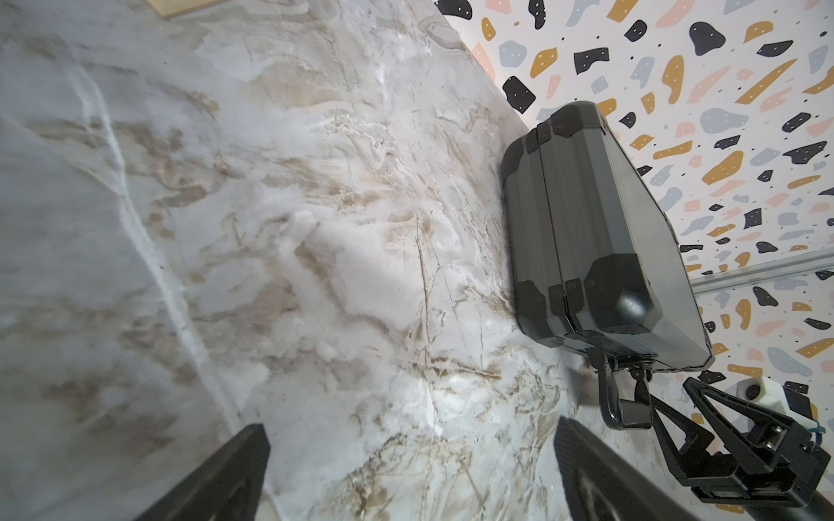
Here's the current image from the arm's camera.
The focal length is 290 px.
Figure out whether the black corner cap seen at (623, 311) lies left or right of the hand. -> Relative to the end effector, the black corner cap seen at (623, 311) falls on the right.
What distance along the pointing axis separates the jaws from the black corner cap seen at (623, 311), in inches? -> Measured along the approach axis, the fingertips are short of the black corner cap seen at (623, 311) by 4.2 in.
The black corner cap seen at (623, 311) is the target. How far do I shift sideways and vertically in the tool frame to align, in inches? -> The alignment correction needed for the black corner cap seen at (623, 311) in the gripper's frame is 5.8 in right and 1.1 in down.
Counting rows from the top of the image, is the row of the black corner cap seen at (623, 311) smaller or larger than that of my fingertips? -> The row number is smaller for the black corner cap seen at (623, 311).
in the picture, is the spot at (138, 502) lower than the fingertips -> Yes.
